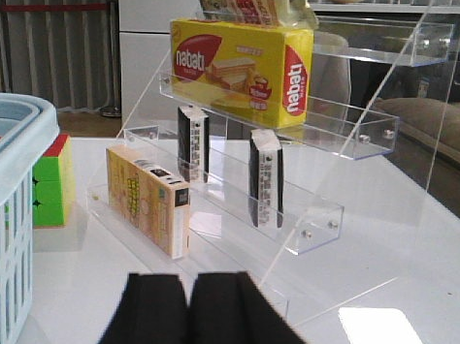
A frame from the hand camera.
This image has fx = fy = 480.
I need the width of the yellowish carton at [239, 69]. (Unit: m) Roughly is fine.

approximately 0.09 m

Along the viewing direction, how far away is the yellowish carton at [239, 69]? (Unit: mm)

approximately 486 mm

